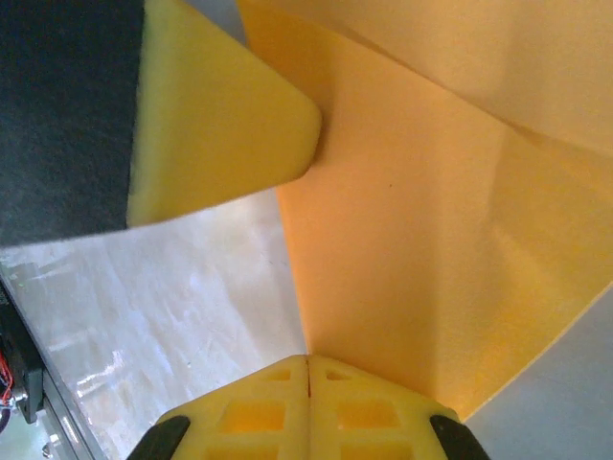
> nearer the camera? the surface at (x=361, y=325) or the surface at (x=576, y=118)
surface at (x=576, y=118)
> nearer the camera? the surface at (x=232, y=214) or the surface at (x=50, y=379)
surface at (x=232, y=214)
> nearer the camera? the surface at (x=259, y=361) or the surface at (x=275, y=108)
surface at (x=275, y=108)
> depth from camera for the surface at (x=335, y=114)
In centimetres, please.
7.8
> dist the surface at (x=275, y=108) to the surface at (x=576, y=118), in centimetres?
4.6
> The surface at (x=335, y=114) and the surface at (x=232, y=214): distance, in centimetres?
4.4
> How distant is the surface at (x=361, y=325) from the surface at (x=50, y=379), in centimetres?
29.0
